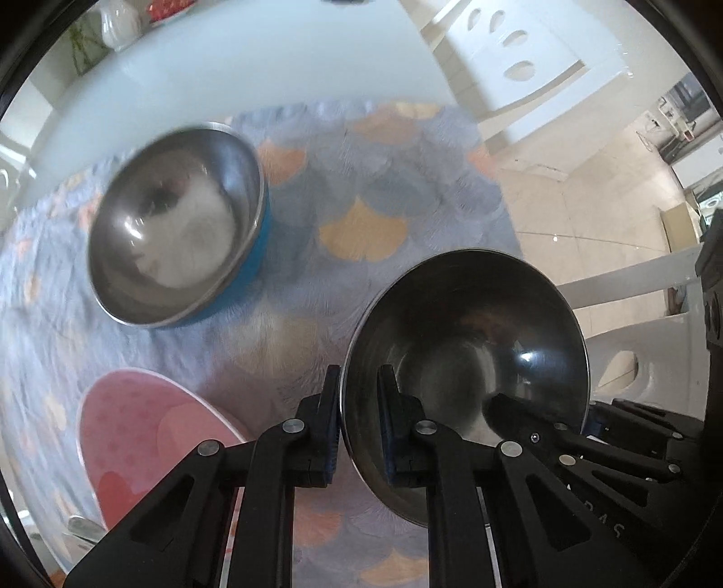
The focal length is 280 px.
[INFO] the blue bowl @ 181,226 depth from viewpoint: 149 mm
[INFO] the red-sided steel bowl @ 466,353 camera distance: 152 mm
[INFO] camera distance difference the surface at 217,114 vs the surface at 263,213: 74 mm
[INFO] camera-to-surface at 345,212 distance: 183 mm
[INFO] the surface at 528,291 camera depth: 125 mm
